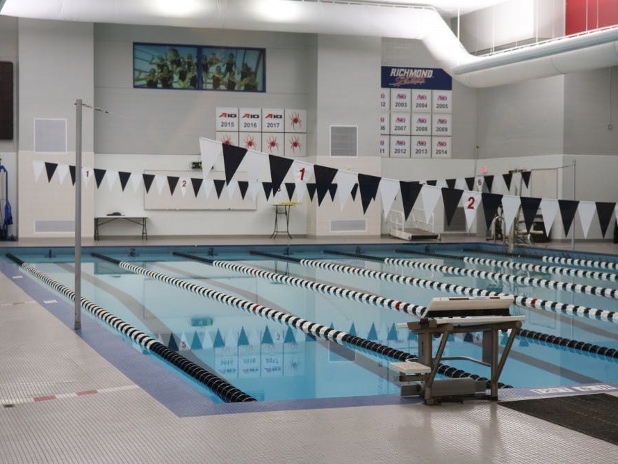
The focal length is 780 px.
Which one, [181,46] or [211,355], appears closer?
[211,355]

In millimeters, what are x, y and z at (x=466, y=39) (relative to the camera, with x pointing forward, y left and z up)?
(17958, -3601, 4413)

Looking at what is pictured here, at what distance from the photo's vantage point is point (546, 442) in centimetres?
327

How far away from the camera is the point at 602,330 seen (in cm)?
739

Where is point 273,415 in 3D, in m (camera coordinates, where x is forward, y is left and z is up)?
(3.63, 0.16, -0.85)

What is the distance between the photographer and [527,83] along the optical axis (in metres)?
16.8

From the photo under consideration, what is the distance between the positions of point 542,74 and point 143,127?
8179 mm

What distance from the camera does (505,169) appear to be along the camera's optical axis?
17689mm

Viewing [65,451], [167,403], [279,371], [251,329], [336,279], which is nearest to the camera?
[65,451]

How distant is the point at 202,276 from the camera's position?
37.0 ft

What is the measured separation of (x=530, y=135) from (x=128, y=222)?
8780 millimetres

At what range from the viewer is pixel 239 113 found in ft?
56.3

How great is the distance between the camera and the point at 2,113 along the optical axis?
15542 mm

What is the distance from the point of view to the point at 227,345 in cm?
657

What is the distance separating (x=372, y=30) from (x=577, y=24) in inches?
154

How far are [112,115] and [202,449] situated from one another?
46.4 feet

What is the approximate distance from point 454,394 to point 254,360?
2.37 metres

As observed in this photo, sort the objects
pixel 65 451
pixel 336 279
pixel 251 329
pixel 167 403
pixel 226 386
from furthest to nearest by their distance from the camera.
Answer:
1. pixel 336 279
2. pixel 251 329
3. pixel 226 386
4. pixel 167 403
5. pixel 65 451

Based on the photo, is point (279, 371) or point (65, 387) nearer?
point (65, 387)

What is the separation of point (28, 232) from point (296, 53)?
6890 millimetres

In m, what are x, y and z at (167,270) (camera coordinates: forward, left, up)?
(12.01, 2.17, -0.59)

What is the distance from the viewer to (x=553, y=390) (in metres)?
4.25

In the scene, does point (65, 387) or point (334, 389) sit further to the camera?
point (334, 389)
